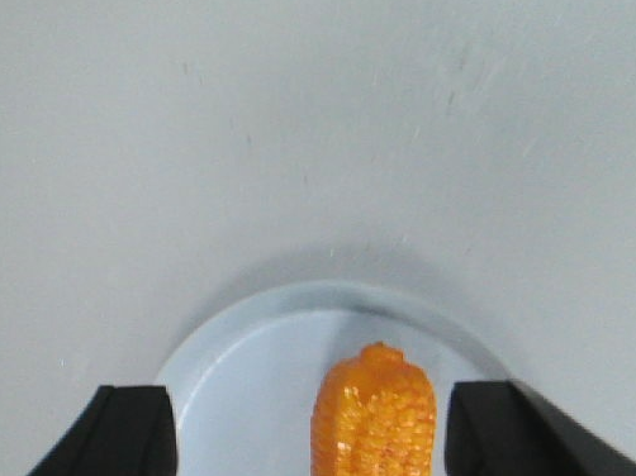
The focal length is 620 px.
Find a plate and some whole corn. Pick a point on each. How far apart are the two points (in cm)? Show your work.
Plate: pixel (242, 379), depth ≈ 27.0 cm
Whole corn: pixel (374, 409), depth ≈ 21.4 cm
Gap across the image ≈ 5.0 cm
Depth gap = 27.0 - 21.4 = 5.6 cm
Distance = √(gap across the image² + depth gap²) = √(5.0² + 5.6²) = 7.5 cm
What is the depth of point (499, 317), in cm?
25.0
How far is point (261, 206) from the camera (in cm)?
26.9
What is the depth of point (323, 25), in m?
0.26
